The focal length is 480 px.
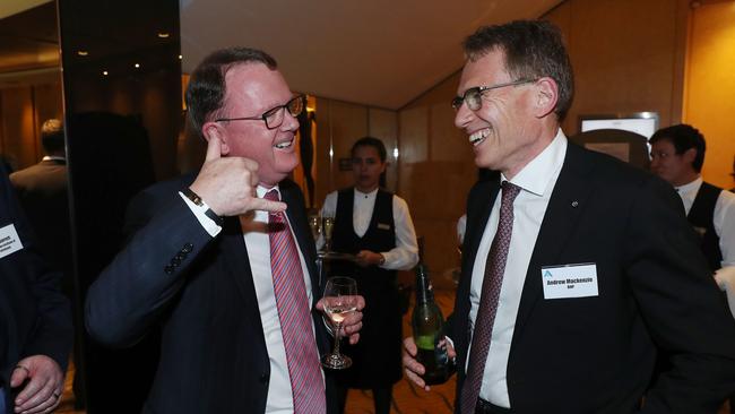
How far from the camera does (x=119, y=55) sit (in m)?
2.49

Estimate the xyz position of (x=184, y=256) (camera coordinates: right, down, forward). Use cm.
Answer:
(-42, 11, 110)

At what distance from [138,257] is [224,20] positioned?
10.3 ft

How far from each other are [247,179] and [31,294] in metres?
1.02

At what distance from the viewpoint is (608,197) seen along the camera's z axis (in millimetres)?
1328

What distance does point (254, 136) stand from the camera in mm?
1554

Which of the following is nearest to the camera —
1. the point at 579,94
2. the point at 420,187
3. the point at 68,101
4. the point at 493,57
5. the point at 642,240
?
the point at 642,240

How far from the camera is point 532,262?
1.39 m

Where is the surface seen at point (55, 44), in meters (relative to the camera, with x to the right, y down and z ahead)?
(-1.47, -0.77, 2.26)

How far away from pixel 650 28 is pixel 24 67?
22.8 feet

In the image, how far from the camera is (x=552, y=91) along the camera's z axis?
4.93ft

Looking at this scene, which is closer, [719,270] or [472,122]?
[472,122]

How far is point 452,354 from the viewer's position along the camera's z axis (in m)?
1.68

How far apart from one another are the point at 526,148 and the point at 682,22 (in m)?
6.21

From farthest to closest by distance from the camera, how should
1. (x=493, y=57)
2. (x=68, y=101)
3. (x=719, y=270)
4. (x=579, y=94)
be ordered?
(x=579, y=94)
(x=719, y=270)
(x=68, y=101)
(x=493, y=57)

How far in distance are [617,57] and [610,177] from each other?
20.2 feet

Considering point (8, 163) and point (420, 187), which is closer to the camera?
point (8, 163)

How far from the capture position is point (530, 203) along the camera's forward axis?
5.02 feet

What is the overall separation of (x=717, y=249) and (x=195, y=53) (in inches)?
158

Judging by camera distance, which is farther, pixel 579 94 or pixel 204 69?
pixel 579 94

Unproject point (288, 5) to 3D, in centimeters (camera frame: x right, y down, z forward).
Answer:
(-66, -169, 401)

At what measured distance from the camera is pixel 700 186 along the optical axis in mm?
3203

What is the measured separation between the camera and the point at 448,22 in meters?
5.70
